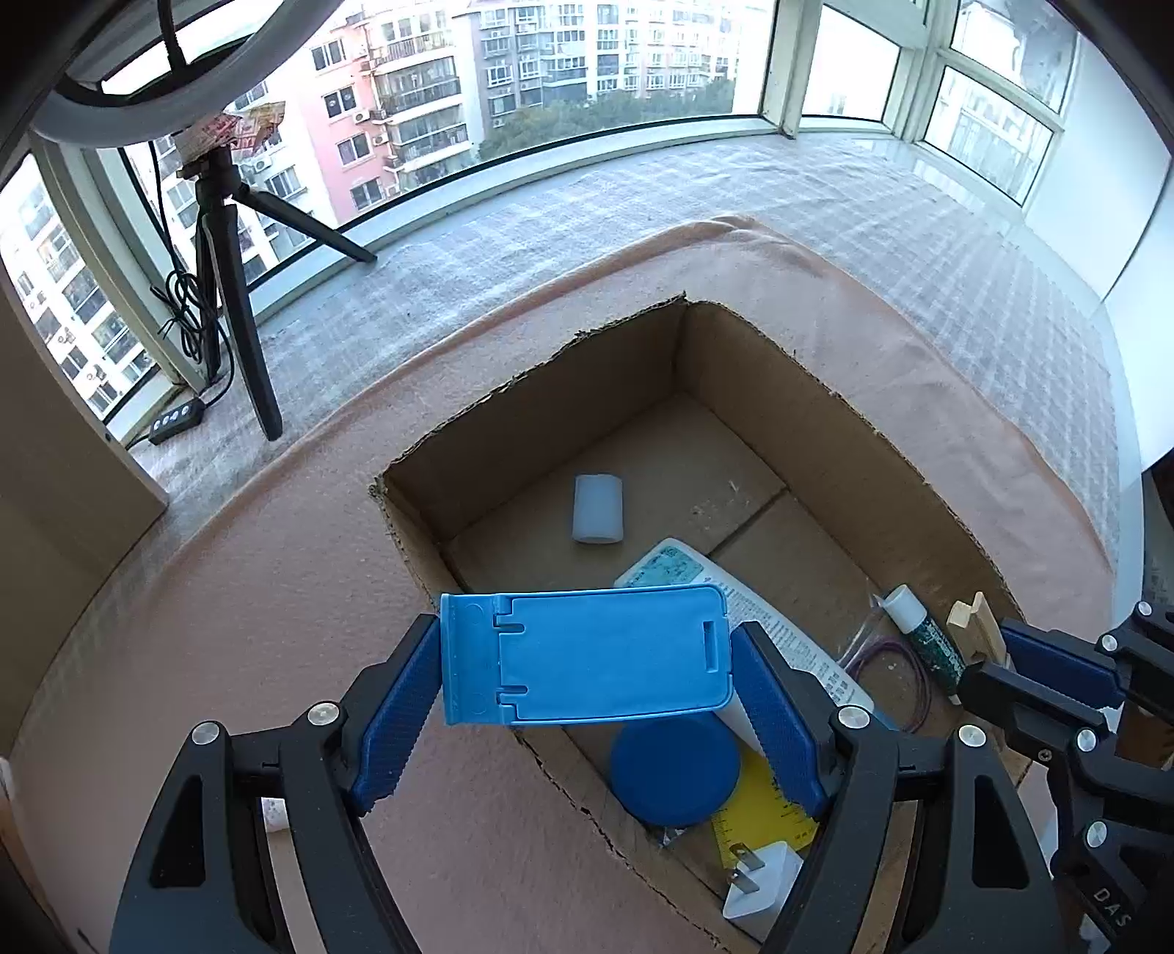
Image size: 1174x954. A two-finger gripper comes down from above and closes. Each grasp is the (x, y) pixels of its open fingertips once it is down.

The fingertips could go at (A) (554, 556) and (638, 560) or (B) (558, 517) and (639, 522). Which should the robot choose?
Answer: B

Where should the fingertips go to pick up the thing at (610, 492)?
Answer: [[561, 574], [633, 467]]

